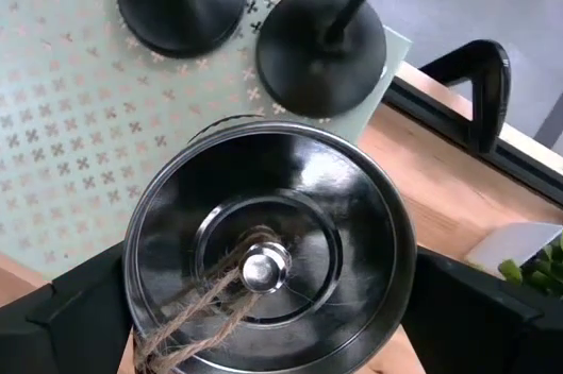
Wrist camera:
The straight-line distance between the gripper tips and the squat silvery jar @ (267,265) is 3.1 cm.
